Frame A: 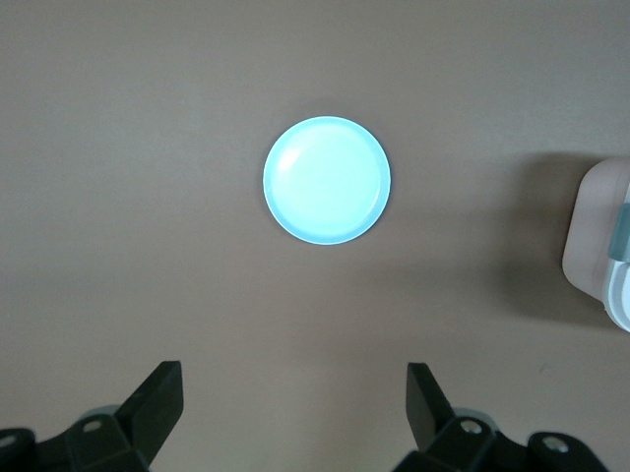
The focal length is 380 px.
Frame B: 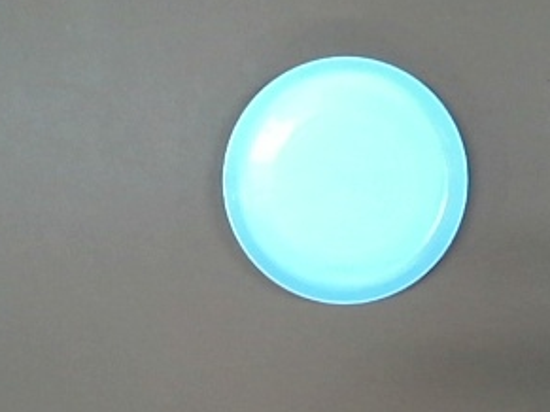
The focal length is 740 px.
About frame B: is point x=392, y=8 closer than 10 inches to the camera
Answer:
No
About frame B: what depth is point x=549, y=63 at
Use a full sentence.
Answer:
Judging by eye, point x=549, y=63 is 21.9 inches from the camera.
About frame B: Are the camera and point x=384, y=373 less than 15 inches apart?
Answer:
No
